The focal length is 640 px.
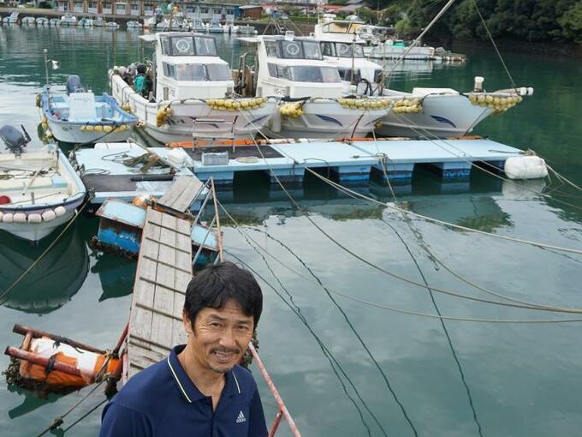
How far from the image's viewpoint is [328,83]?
1778 centimetres

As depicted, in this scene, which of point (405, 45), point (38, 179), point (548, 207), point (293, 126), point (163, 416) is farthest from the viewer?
point (405, 45)

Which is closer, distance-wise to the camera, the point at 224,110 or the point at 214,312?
the point at 214,312

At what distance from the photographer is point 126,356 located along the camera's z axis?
602 cm

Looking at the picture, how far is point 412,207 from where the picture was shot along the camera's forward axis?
13.7 meters

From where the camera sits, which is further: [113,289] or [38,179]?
[38,179]

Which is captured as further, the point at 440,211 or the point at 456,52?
the point at 456,52

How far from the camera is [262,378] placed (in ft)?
23.9

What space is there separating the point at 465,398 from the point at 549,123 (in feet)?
64.7

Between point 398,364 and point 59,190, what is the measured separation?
23.0 feet

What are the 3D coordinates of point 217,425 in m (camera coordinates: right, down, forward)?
(-0.26, 0.72, 2.27)

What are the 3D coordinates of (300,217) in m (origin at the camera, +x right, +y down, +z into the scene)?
(0.20, -0.03, 12.77)

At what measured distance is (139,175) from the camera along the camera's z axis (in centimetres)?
1254

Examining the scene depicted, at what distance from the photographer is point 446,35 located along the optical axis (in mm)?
65995

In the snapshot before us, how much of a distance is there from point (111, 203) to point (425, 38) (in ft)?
204

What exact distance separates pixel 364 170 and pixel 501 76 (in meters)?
29.9

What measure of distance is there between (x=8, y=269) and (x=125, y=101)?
38.2 feet

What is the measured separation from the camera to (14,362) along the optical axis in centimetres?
712

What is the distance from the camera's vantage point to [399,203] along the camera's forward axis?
13.9 m

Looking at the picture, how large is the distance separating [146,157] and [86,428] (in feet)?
25.8

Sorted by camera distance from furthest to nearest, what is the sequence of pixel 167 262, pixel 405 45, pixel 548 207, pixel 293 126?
pixel 405 45, pixel 293 126, pixel 548 207, pixel 167 262

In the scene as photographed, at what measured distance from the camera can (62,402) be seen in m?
6.65

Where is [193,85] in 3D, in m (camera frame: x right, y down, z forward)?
(-2.52, -3.46, 16.70)
